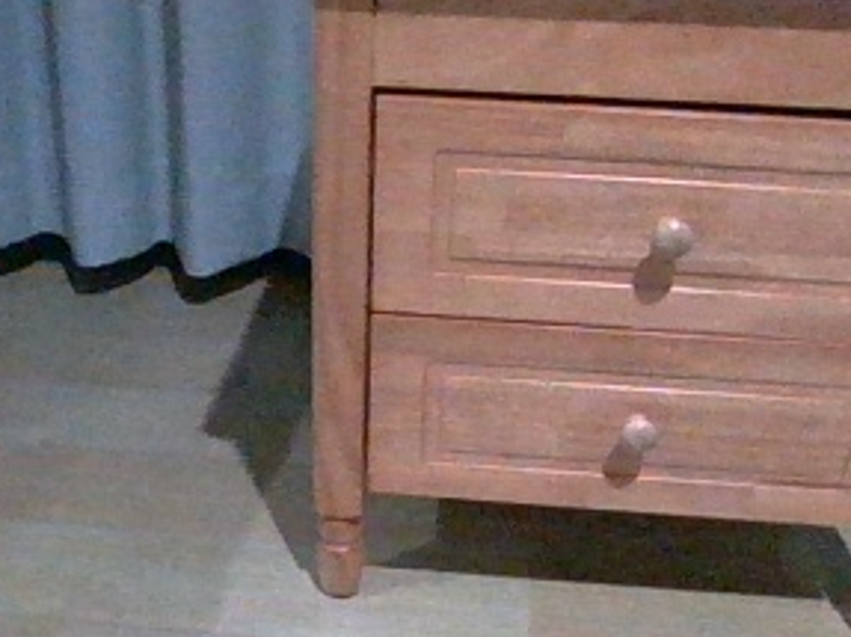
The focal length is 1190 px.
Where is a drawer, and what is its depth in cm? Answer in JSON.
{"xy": [526, 211], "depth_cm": 72.3}
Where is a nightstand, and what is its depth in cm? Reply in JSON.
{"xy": [692, 155], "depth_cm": 69.7}
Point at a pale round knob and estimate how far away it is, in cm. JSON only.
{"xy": [671, 241], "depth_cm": 71.6}
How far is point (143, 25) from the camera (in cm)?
115.3
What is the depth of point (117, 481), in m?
1.062
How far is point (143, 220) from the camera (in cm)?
126.5
